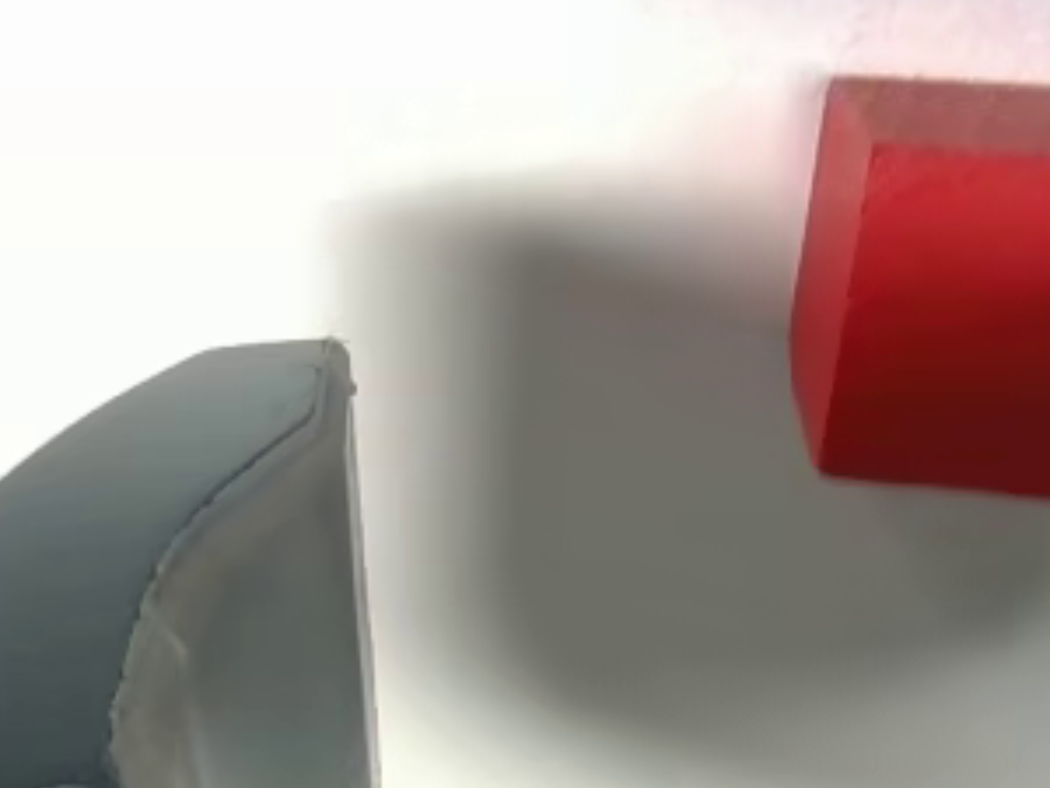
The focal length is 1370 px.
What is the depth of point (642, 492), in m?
0.212
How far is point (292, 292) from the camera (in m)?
0.209
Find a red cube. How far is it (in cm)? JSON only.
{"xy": [1027, 285], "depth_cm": 14.7}
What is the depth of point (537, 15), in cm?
18.4
